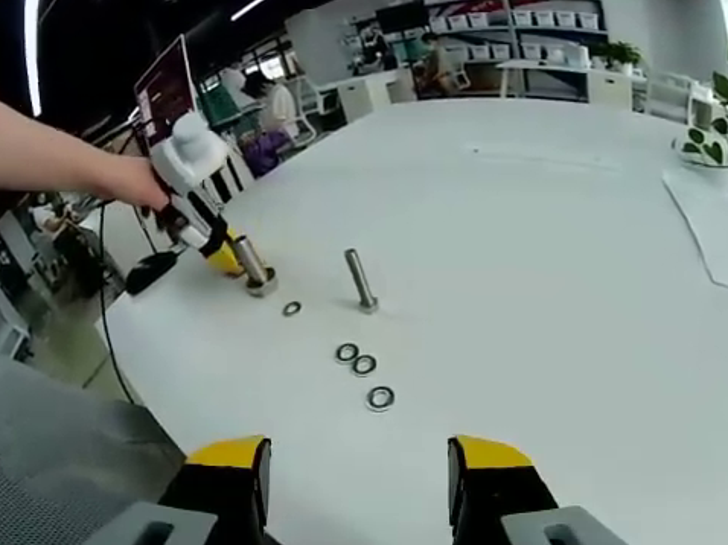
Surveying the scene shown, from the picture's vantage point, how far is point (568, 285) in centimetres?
23.7

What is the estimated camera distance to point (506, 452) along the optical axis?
0.267ft

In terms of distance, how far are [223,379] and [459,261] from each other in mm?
245

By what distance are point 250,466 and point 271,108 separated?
2.80 metres

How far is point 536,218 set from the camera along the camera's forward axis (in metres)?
0.32

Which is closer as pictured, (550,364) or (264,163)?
(550,364)

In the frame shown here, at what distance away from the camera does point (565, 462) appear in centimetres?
13.5

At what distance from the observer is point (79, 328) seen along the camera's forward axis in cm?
220.3

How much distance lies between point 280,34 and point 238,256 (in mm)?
5942

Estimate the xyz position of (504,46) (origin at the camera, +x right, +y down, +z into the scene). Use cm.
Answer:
(224.8, -361.3, 378.3)

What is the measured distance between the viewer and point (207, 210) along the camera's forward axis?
0.37m

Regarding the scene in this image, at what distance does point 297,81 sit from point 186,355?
3879 millimetres

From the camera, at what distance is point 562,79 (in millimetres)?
3547

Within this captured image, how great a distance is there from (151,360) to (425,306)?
0.31m

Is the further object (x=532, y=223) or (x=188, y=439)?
(x=532, y=223)

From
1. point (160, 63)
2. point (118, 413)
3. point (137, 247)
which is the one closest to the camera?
point (118, 413)

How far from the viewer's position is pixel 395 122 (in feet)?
2.76

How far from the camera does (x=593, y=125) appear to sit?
556 millimetres

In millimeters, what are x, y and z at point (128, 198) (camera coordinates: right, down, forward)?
(-253, -87, 274)

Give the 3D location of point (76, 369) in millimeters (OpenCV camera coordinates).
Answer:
(-2268, 710, 1690)

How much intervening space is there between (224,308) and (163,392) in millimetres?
121

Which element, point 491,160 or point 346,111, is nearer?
point 491,160

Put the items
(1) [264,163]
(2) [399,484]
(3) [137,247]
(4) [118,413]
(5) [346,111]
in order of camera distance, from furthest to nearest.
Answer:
(5) [346,111], (1) [264,163], (3) [137,247], (4) [118,413], (2) [399,484]
